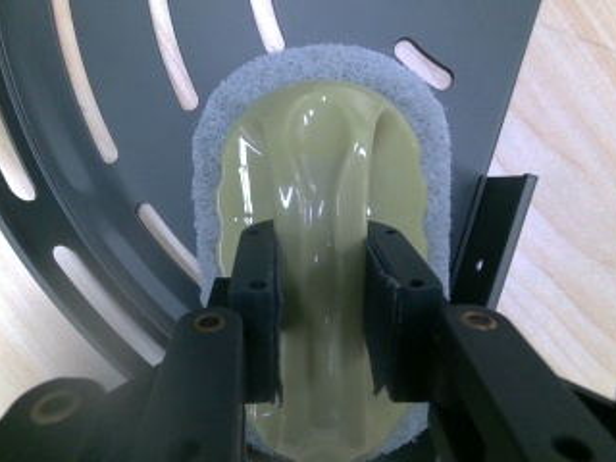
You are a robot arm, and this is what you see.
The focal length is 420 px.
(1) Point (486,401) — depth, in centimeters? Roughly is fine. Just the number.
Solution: 6
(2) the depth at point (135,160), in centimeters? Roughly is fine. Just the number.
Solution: 17
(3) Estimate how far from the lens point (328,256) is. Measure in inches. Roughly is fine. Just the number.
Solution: 4
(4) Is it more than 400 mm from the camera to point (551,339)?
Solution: No
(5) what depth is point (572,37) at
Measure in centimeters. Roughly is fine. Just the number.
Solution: 16
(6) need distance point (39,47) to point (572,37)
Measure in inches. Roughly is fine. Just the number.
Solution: 8
